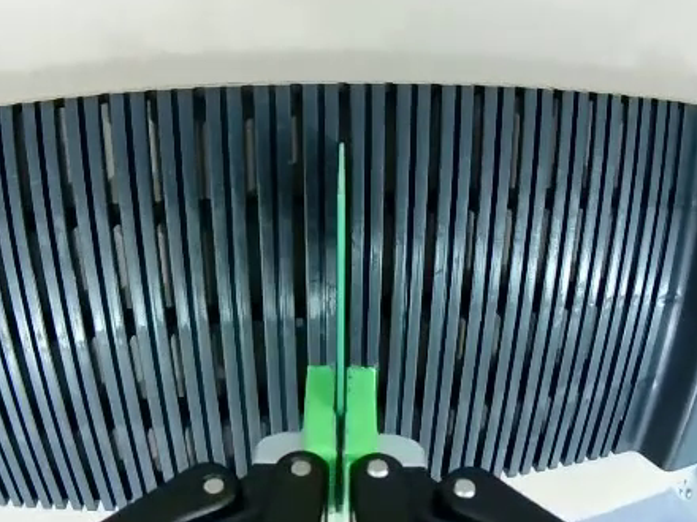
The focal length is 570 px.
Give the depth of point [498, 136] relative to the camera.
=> 19.7 centimetres.
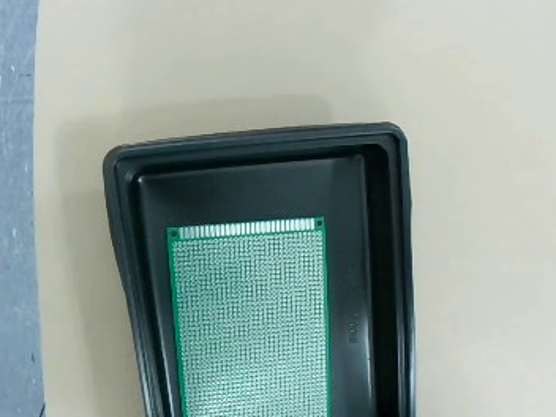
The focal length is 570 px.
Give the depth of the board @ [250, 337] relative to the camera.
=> 28.2 centimetres.
